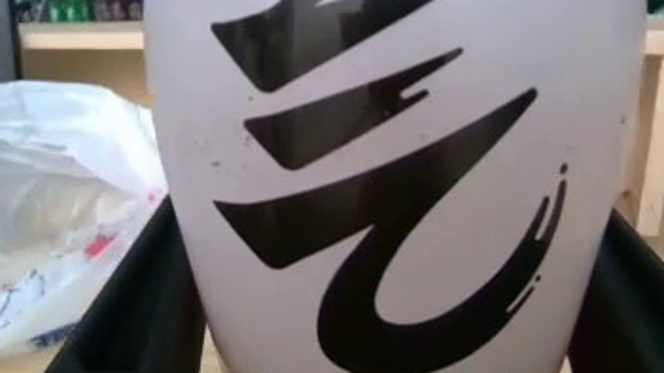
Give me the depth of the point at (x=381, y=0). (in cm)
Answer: Around 6.3 cm
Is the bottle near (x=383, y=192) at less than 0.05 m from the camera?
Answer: No
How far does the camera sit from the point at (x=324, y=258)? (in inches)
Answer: Around 2.9 in
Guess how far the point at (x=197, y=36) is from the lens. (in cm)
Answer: Around 7.1 cm
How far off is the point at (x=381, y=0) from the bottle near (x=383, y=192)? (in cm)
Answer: Around 2.1 cm
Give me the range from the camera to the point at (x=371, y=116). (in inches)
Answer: Around 2.6 in
